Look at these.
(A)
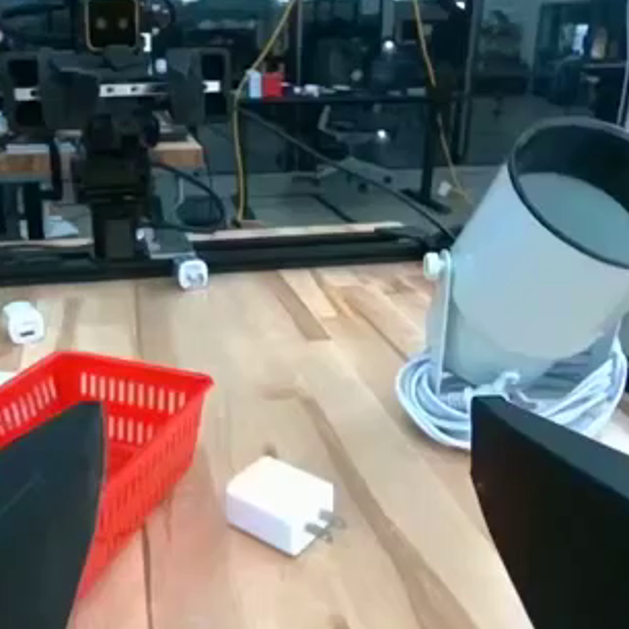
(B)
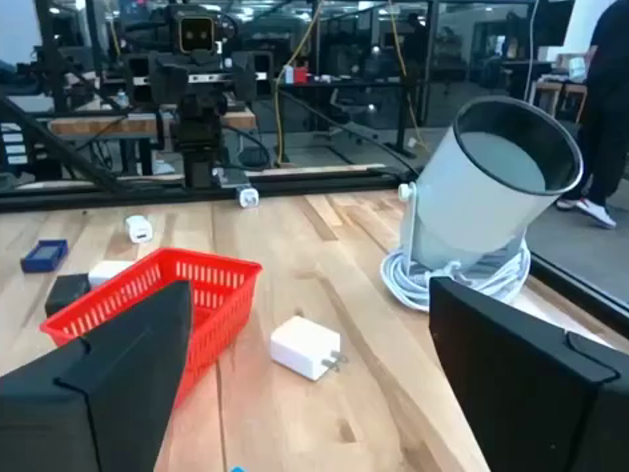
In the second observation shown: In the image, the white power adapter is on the left.
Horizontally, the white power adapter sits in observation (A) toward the left.
